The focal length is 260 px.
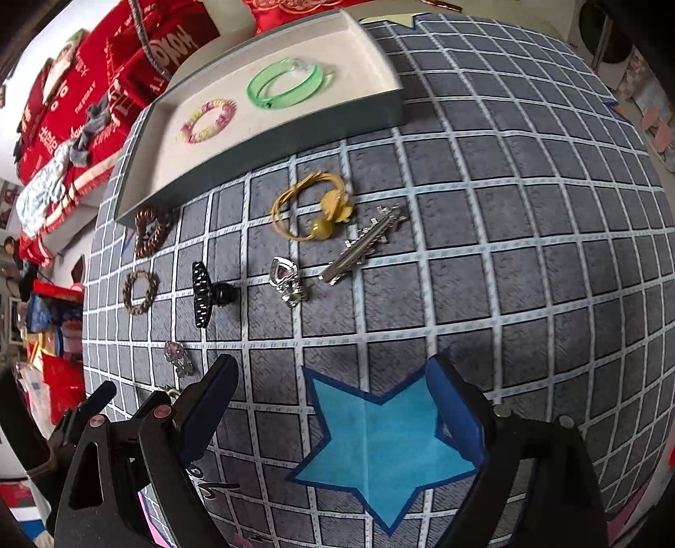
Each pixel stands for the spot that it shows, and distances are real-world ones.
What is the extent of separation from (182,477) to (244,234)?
6.41 inches

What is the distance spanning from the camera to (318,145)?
0.565 ft

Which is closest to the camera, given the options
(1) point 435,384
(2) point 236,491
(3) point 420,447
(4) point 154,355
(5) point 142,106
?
(1) point 435,384

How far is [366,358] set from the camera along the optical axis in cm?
14.3

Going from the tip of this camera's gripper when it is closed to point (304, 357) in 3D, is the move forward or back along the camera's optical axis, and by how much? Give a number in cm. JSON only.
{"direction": "forward", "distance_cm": 2.4}

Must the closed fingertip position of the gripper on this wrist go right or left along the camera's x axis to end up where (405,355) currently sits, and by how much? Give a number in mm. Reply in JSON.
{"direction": "right", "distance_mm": 40}

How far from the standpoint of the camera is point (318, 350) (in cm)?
15.2

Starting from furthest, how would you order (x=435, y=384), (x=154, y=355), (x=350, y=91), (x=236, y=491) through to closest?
(x=154, y=355)
(x=350, y=91)
(x=236, y=491)
(x=435, y=384)

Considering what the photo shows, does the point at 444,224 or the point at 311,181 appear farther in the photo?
the point at 311,181

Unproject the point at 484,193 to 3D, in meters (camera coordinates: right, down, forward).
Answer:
(0.098, -0.060, 0.136)

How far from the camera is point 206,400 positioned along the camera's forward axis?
0.08 meters

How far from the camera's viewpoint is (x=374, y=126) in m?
0.16

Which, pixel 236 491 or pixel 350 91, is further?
pixel 350 91

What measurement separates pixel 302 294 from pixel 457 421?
0.11m

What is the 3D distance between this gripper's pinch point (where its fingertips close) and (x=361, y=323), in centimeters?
2.9

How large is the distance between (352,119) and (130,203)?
24.9cm

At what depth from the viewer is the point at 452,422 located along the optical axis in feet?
0.26

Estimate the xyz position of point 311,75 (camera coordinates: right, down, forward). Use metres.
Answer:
(-0.016, -0.184, 0.168)

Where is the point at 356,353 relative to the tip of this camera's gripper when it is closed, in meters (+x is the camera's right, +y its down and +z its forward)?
(0.014, 0.001, 0.016)

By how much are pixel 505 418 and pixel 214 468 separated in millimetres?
211

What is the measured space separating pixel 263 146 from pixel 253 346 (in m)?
0.14

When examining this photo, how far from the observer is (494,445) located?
5.4 centimetres

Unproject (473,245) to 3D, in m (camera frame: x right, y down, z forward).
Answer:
(0.084, -0.025, 0.134)

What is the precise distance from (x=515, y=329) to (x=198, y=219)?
24.8 centimetres

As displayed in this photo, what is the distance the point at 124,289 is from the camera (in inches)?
8.43

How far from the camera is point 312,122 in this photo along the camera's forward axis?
147 millimetres

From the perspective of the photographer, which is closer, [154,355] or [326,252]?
[326,252]
